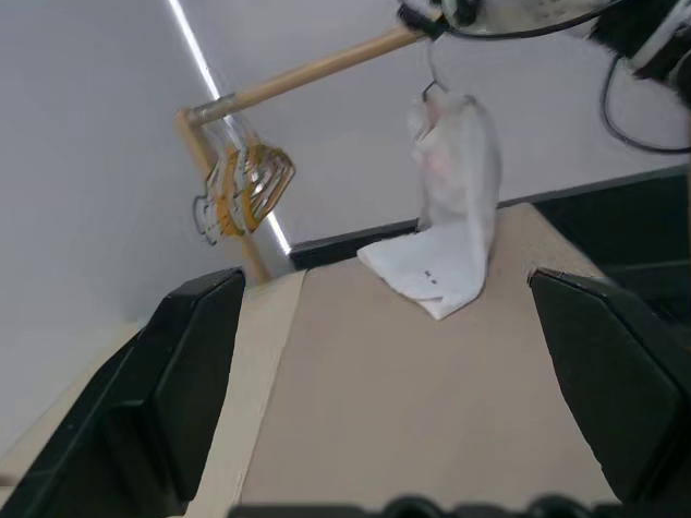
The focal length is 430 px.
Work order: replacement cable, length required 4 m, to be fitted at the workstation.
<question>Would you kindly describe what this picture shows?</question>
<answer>Between two dark gripper fingers, a white piece of fabric hangs from a wooden rail over a beige surface, with a cluster of hangers to its left and a pale wall behind.</answer>
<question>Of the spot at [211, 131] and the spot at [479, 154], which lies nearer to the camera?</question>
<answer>The spot at [479, 154]</answer>
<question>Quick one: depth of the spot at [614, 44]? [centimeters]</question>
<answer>About 33.7 centimeters</answer>
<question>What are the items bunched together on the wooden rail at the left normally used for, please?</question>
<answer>Hanging up clothes.</answer>
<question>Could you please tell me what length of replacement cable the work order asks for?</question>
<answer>The work order asks for 4 m of replacement cable.</answer>
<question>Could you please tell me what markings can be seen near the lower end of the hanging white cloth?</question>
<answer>There are a few small dark marks near its lower end.</answer>
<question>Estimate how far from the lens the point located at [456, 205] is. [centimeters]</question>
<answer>About 62.6 centimeters</answer>
